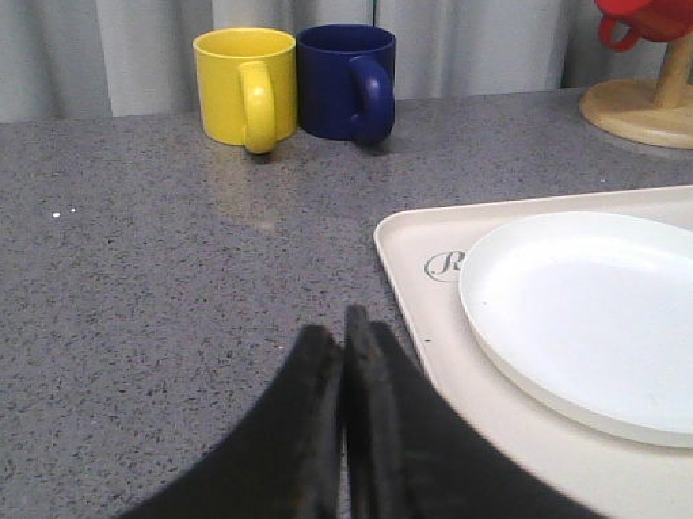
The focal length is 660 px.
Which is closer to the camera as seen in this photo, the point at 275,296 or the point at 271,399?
the point at 271,399

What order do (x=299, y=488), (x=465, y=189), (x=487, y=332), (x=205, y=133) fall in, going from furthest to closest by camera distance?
(x=205, y=133) > (x=465, y=189) > (x=487, y=332) > (x=299, y=488)

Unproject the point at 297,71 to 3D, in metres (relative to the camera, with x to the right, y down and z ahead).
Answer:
(-0.043, -0.166, 0.578)

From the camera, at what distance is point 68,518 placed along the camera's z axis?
28.3 centimetres

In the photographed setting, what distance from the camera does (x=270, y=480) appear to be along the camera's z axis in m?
0.071

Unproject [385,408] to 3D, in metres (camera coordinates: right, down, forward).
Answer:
(0.005, 0.019, 0.089)

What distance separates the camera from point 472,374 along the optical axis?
0.349m

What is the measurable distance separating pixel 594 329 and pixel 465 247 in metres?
0.102

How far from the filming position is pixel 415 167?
0.545 m

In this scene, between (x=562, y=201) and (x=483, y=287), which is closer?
(x=483, y=287)

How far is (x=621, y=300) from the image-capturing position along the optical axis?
15.58 inches

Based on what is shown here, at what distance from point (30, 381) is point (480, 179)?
348 mm

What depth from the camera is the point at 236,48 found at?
23.64 inches

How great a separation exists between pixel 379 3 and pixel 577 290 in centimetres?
35.2

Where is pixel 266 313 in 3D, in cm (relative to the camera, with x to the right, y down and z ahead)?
(-4.7, 3.1, 38.9)

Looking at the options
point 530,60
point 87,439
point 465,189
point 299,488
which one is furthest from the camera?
point 530,60

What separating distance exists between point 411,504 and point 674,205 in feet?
1.592

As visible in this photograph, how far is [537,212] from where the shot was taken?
475 mm

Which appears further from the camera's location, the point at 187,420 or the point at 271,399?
the point at 187,420

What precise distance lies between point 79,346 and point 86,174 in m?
0.214

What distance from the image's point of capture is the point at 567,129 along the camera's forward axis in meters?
0.610

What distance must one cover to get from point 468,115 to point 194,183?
276 millimetres

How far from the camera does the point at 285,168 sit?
0.545 m
